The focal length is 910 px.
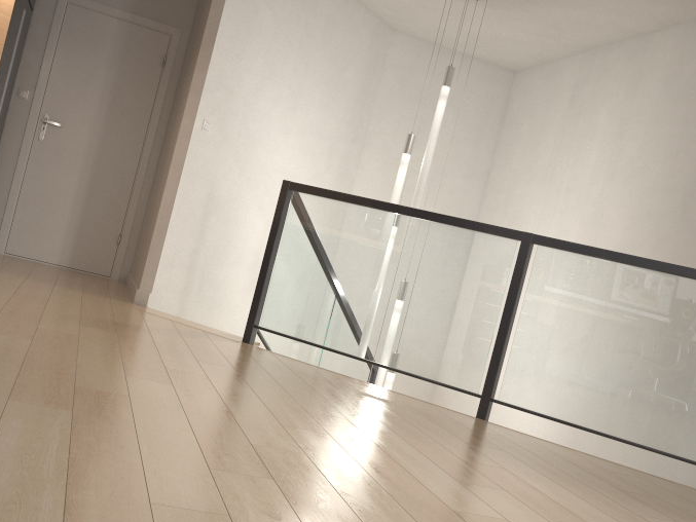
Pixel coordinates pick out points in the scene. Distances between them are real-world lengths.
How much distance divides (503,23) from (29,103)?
12.4ft

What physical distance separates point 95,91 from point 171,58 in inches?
26.5

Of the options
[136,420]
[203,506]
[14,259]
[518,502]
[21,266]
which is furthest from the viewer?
[14,259]

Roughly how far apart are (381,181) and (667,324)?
410cm

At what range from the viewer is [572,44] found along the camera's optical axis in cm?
711

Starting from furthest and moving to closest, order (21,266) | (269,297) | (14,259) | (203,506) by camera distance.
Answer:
(14,259) > (21,266) > (269,297) > (203,506)

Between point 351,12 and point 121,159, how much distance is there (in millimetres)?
2214

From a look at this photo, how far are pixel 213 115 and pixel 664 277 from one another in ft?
10.6

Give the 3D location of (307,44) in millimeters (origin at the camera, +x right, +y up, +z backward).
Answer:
(-304, 1648, -6993)

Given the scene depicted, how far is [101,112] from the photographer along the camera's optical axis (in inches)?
293

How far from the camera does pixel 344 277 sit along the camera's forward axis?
5.21 meters

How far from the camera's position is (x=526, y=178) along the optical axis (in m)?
7.62

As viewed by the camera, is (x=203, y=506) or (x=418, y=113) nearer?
(x=203, y=506)

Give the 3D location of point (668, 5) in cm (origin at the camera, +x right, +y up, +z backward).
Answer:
(203, 162, -576)

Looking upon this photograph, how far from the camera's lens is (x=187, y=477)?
2284 millimetres

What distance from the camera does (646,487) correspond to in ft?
12.7

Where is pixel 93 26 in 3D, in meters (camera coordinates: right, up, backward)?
(-2.04, 1.88, -7.39)

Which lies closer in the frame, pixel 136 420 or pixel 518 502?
pixel 136 420

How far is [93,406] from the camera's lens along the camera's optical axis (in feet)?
9.20

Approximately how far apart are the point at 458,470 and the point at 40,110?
5384 mm

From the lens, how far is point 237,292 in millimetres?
6915

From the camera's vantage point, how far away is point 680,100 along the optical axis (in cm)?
581

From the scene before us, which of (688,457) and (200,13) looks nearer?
(688,457)
